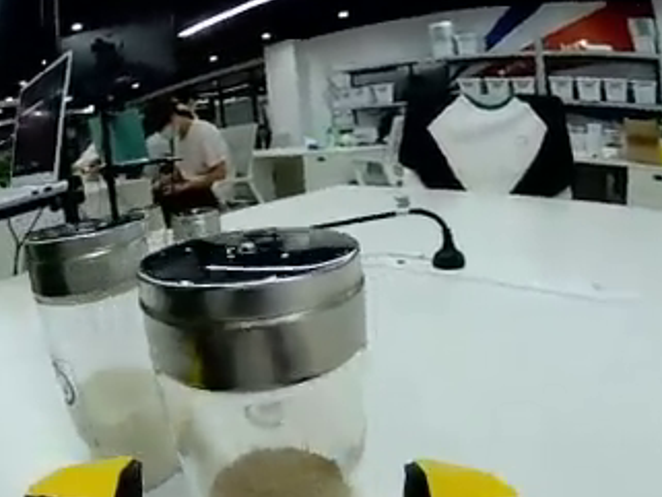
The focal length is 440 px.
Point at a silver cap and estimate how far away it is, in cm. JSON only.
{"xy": [256, 310], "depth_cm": 8.0}
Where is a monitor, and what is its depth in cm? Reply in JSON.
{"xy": [40, 114], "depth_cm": 74.8}
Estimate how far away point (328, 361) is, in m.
0.087
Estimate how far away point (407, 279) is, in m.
0.427
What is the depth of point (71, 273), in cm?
15.0
